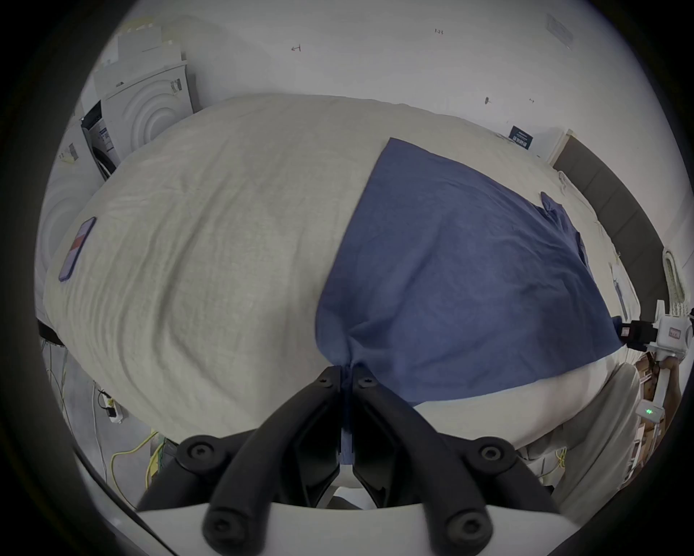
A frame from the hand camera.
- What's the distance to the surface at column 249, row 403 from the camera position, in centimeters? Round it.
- approx. 13 cm
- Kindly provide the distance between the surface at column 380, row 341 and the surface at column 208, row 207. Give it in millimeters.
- approx. 274 mm
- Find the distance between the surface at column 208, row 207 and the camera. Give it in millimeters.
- approx. 230 mm
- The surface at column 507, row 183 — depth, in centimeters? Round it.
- approx. 37 cm
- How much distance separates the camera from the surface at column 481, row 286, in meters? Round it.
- approx. 0.20 m
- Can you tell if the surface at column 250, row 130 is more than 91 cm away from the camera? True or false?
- false
